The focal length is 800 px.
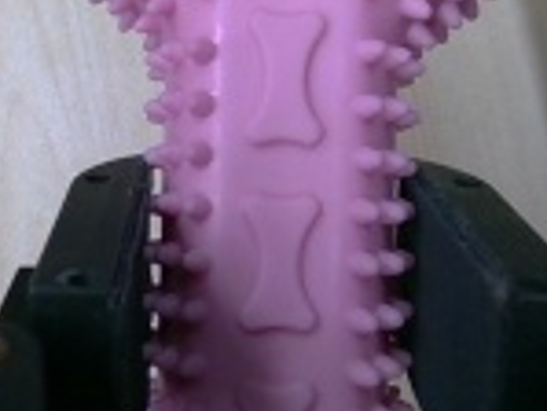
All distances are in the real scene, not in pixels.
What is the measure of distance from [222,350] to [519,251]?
0.029m

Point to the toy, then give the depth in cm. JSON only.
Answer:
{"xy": [280, 218], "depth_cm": 7.6}

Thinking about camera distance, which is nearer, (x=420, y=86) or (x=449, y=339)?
(x=449, y=339)

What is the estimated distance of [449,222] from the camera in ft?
0.269

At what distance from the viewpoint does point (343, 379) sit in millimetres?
76

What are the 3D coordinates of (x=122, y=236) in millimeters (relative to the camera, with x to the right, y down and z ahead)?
(-15, 3, 76)

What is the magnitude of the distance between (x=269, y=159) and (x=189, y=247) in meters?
0.011

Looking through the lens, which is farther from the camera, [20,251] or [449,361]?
[20,251]

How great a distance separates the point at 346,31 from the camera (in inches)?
3.05

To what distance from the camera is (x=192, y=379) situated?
3.03 inches

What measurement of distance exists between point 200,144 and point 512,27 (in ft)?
0.414

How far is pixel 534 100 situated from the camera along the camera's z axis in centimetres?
17.9

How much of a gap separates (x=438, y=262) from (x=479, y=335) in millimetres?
11

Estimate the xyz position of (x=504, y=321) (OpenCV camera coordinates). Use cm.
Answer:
(1.9, 1.0, 7.0)

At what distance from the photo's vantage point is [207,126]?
77 millimetres

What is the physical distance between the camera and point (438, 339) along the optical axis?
0.270 feet

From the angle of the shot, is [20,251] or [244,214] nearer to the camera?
[244,214]

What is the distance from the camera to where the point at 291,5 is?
3.04 inches
